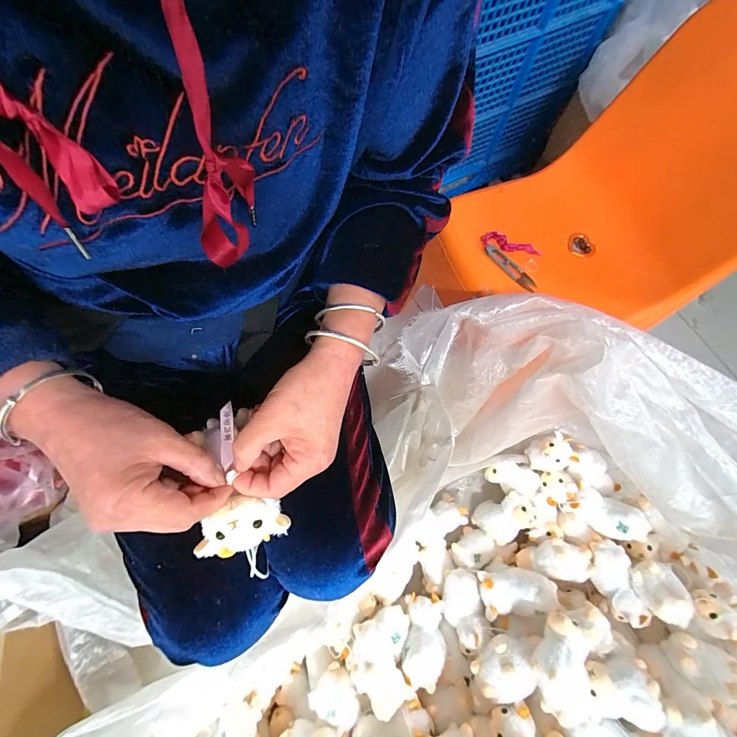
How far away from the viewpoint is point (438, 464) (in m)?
0.535

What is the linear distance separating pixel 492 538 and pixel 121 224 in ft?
2.430

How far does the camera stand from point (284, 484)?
26.5 cm

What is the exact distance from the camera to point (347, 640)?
0.577 metres

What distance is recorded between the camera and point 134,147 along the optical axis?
182 millimetres

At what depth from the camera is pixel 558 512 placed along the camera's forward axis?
2.200 feet

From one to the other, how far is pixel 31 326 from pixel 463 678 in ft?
2.457

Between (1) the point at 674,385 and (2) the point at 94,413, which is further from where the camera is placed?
(1) the point at 674,385

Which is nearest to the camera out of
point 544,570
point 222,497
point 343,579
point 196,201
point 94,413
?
point 196,201

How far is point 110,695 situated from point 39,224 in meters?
0.573

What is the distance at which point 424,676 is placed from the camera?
1.785 ft

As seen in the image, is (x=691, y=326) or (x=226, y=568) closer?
(x=226, y=568)

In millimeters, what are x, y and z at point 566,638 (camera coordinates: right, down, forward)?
(284, 388, 495)

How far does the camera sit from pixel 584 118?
69.1 centimetres

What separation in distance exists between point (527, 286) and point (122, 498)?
562 millimetres

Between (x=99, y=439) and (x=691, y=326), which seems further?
(x=691, y=326)

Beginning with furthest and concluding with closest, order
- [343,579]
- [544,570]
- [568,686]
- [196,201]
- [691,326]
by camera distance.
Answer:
[691,326] > [544,570] > [568,686] > [343,579] > [196,201]

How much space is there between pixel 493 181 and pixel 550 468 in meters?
0.772

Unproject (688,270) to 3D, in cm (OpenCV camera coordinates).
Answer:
(51.1, -15.7, 55.1)

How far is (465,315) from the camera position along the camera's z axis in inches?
18.77

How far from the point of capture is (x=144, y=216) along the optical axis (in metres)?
0.208

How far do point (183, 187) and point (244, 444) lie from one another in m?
0.176

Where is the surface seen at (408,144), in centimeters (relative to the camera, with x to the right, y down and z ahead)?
(3.2, -18.2, 28.0)
